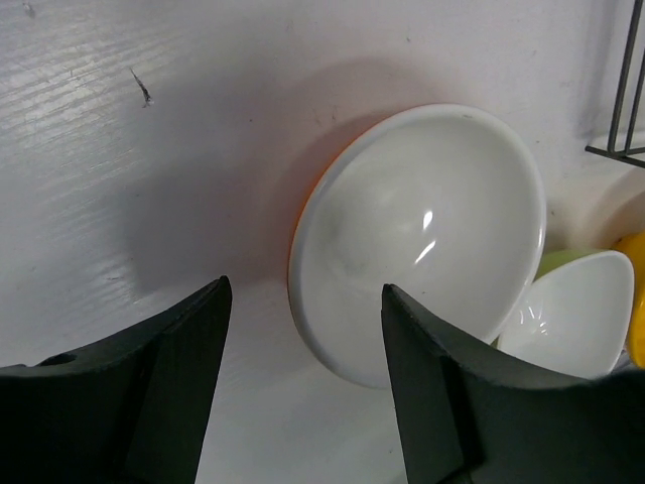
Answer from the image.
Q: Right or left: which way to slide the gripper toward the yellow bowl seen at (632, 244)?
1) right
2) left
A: 1) right
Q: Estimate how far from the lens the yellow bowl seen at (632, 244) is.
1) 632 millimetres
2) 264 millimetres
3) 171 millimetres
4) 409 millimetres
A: 2) 264 millimetres
